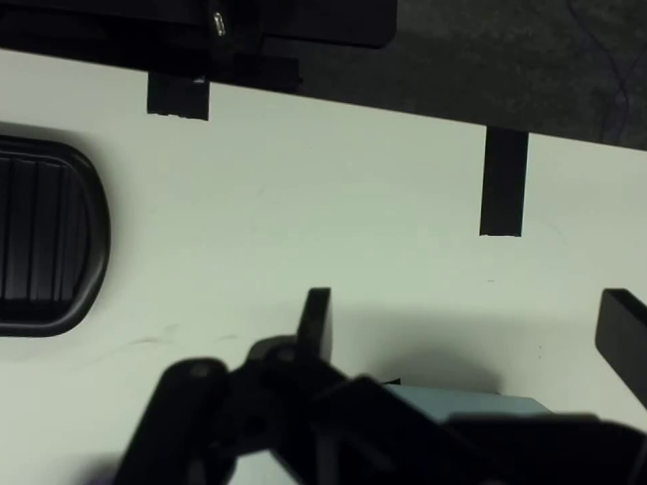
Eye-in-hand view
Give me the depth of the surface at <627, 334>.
Roughly 0.133 m.
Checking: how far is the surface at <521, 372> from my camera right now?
Roughly 0.531 m.
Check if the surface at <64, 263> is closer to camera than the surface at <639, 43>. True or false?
True.
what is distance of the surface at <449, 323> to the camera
Roughly 0.508 m.
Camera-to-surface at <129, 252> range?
Roughly 0.443 m.
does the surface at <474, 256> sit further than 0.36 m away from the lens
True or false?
True.
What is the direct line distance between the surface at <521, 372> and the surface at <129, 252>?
Roughly 0.418 m.
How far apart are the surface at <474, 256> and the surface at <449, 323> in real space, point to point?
Roughly 0.075 m.
